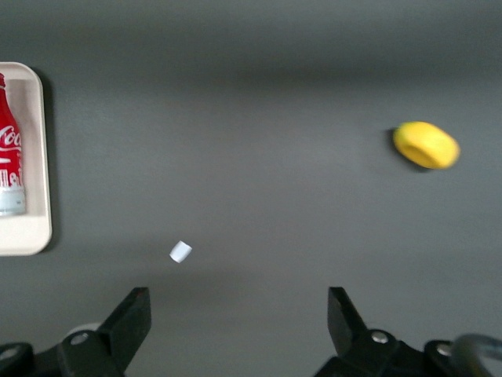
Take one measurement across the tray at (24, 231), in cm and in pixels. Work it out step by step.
Real size ≈ 26.8 cm
Edges: (25, 65), (25, 254)
Size in the image = 254 - 65 = 189 px
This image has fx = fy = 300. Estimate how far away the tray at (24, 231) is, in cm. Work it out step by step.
Distance from the camera = focal length · real size / size in the image = 300 · 26.8 / 189 = 42.5 cm
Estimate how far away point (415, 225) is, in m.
0.45
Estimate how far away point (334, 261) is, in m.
0.45
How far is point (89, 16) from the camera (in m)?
0.42
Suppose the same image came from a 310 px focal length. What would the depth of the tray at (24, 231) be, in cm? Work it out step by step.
Distance from the camera = focal length · real size / size in the image = 310 · 26.8 / 189 = 44.0 cm
